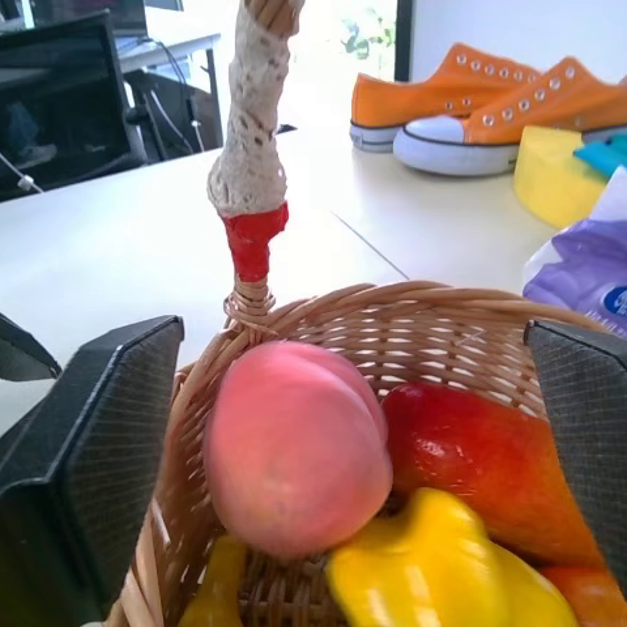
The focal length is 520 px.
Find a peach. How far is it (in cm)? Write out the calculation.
Pixel: (295, 446)
Edges: (281, 342), (310, 556)
Apparent size = √((310 − 281)² + (556 − 342)²) = 216 px
True size ≈ 7.3 cm
Depth = focal length × true size ÷ apparent size = 520 × 7.3 ÷ 216 = 17.6 cm
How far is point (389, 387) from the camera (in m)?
0.243
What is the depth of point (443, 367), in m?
0.238
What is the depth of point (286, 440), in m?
0.165
